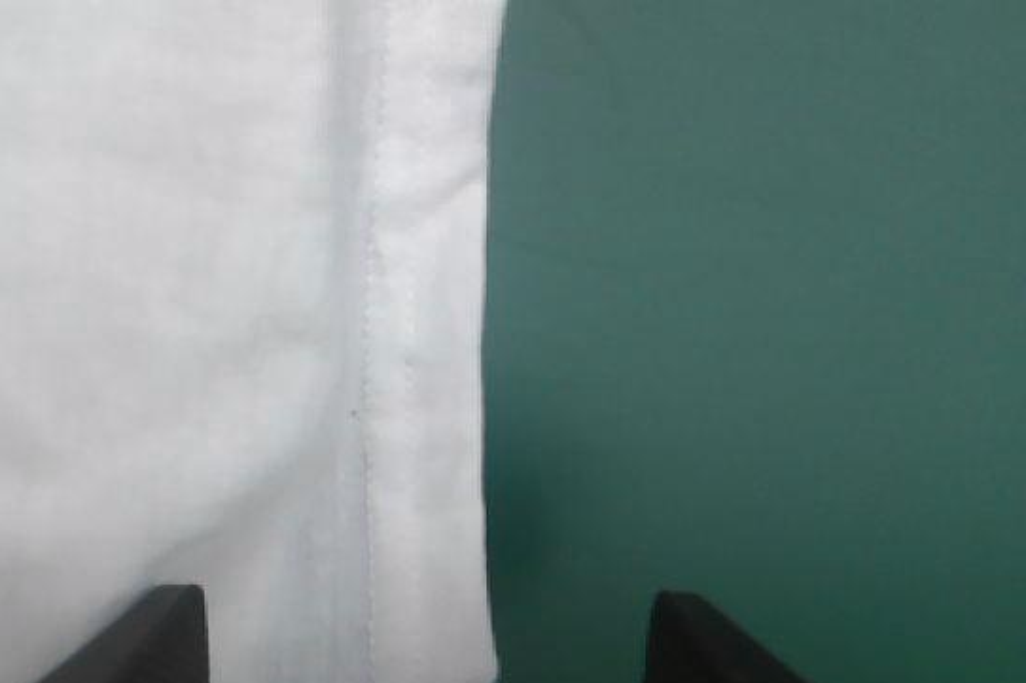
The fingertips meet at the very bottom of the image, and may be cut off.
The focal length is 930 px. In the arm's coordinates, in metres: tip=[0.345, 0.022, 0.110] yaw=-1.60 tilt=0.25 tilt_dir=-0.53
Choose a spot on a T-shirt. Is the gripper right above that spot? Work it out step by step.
T-shirt: pixel (63, 379)
Where the gripper would land: (406, 591)
Offset right in the image ≈ -0.046 m
Offset up in the image ≈ 0.035 m
Image right, in the arm's axes = (cos(yaw), sin(yaw)) = (cos(-1.60), sin(-1.60)) = (-0.029, -1.000)
Image up, in the arm's axes = (-sin(yaw), cos(yaw)) = (1.000, -0.029)
Move = offset right * image right + offset up * image up = -0.046 * (-0.029, -1.000) + 0.035 * (1.000, -0.029) = (0.036, 0.045) m
Target = tip + move = (0.345, 0.022) + (0.036, 0.045) = (0.381, 0.067) m
Length of the move = sqrt(0.036^2 + 0.045^2) = 0.058 m
Lined up (within 0.02 m)? 0.058 >= 0.02, so no
